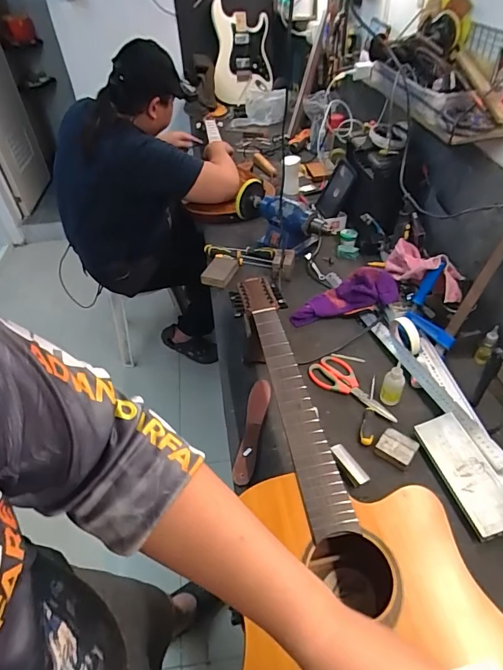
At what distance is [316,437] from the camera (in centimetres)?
63.5

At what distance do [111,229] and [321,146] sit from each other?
0.887m

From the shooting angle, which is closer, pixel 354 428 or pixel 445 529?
pixel 445 529

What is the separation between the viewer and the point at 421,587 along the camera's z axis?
487 mm

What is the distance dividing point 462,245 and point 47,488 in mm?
977

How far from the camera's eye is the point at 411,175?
1.119 meters

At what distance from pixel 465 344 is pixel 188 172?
0.977 meters

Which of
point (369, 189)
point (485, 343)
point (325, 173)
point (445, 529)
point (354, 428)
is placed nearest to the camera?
point (445, 529)

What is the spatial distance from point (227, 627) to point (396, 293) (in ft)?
3.399

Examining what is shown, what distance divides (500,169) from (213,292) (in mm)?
701

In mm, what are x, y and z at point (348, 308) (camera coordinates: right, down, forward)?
(237, -65, 1012)

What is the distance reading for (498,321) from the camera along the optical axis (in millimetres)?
834

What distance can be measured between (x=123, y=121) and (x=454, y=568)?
1398 mm

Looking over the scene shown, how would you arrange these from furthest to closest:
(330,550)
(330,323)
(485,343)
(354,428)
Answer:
(330,323)
(485,343)
(354,428)
(330,550)

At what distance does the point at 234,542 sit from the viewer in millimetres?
333

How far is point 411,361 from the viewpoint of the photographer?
2.836 feet

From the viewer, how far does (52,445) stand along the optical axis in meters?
0.289

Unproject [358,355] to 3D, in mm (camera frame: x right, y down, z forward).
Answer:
(236, 45, 920)

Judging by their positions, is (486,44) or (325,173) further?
(325,173)

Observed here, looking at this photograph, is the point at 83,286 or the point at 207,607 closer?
the point at 207,607

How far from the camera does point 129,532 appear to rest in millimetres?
342

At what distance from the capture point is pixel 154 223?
1.510 meters

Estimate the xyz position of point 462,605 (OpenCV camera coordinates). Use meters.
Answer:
(0.238, 0.306, 0.469)
